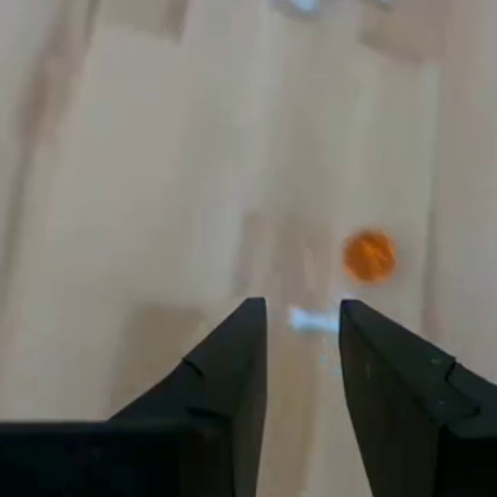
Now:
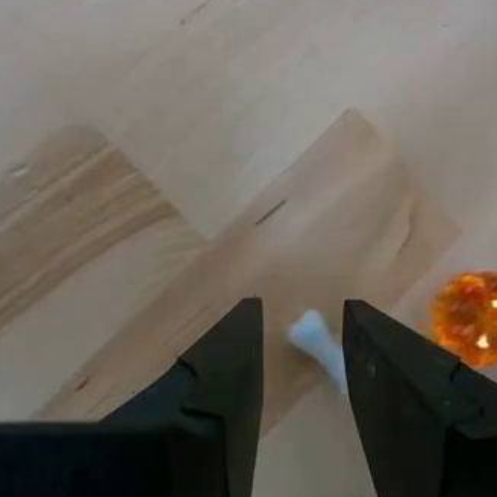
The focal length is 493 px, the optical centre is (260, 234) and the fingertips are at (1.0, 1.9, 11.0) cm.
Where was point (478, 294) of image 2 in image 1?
[360, 245]
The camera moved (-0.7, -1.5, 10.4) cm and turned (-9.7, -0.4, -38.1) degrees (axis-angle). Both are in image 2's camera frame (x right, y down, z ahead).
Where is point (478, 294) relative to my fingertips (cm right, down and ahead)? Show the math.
Match in image 1: (360, 245)
Lens distortion: small
Without the rotation = (360, 245) rotated by (9.7, 0.4, 38.1) degrees = (362, 228)
Disparity in x = 362 − 478 = -116 px
Pixels from centre = 362 − 260 = 102 px
Depth = (focal length × move right − pixels from centre × move ahead) / disparity = (493 × (-0.7) − 102 × 10.4) / (-116) = (-345.1 − 1060.8) / (-116) = -1405.9 / (-116) = 12.1 cm
Right of the camera = (x − centre x) × depth / focal length = (478 − 260) × 12.1 / 493 = 5.4 cm
Down from the camera = (y − centre y) × depth / focal length = (294 − 234) × 12.1 / 493 = 1.5 cm
Offset = (right, down, depth) − fingertips = (5.4, 1.5, 12.1) − (1.0, 1.9, 11.0) = (4.4, -0.4, 1.1) cm
Would closing now pinch that exact spot? maybe
